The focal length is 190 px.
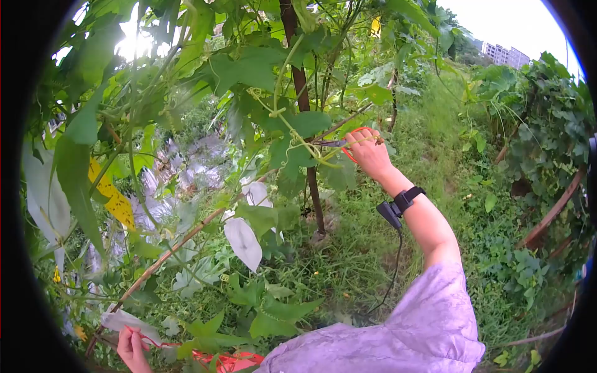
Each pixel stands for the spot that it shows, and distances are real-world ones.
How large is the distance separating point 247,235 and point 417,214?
0.506 m

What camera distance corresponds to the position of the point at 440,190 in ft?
5.234

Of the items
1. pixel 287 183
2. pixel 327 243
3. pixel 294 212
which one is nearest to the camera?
pixel 294 212

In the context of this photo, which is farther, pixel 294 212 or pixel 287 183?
pixel 287 183

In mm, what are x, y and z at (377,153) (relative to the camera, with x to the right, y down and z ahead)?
(140, -63, 391)

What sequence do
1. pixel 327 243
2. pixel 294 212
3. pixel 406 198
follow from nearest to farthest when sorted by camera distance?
pixel 406 198 < pixel 294 212 < pixel 327 243

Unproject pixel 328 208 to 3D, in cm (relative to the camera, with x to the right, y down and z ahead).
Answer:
(12.8, 20.6, 150.6)

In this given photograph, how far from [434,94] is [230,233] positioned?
441.6cm

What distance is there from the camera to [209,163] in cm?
210.2

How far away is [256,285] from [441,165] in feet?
7.185

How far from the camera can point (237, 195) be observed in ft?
1.709

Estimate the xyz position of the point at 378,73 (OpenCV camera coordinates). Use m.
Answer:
(0.569, -0.929, 1.373)

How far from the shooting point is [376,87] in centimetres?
82.3

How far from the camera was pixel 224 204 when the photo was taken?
0.494 m

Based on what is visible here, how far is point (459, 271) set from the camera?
204 millimetres

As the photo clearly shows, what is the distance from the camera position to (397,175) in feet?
1.265

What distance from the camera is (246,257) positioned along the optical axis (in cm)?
57.2

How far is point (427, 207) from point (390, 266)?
1.191m

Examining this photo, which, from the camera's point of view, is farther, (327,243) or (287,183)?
(327,243)

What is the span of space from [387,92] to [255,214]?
890 mm

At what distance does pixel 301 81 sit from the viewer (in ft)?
1.765

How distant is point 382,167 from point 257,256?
20.54 inches

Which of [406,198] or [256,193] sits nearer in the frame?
[406,198]
